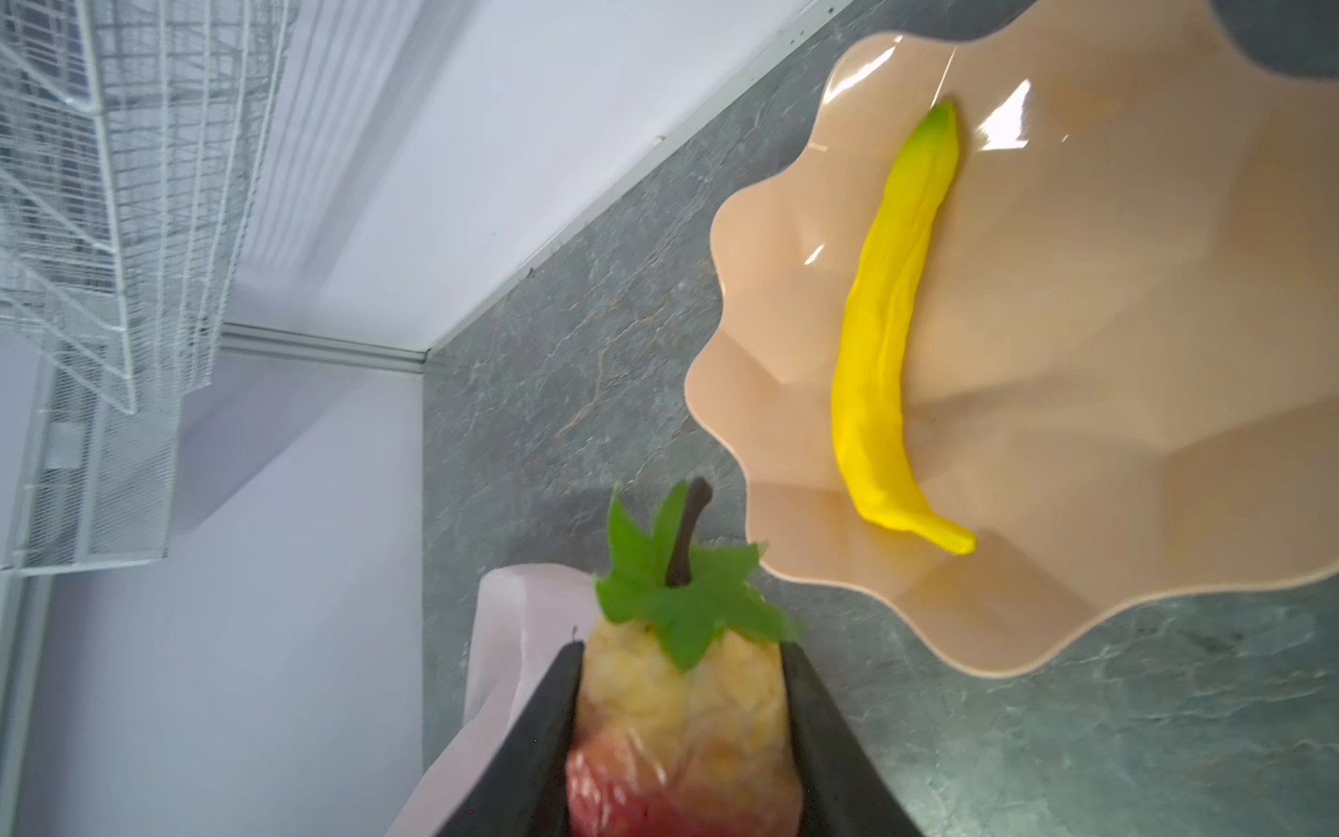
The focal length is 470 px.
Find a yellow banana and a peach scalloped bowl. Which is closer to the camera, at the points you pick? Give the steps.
Yellow banana: at (884, 347), depth ≈ 23.8 cm
Peach scalloped bowl: at (1086, 434), depth ≈ 19.4 cm
Compare the depths: 19.4 < 23.8
Closer to the camera: peach scalloped bowl
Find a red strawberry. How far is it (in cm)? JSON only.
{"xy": [681, 696], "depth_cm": 7.1}
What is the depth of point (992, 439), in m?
0.22
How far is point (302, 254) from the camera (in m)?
0.54
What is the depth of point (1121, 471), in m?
0.18
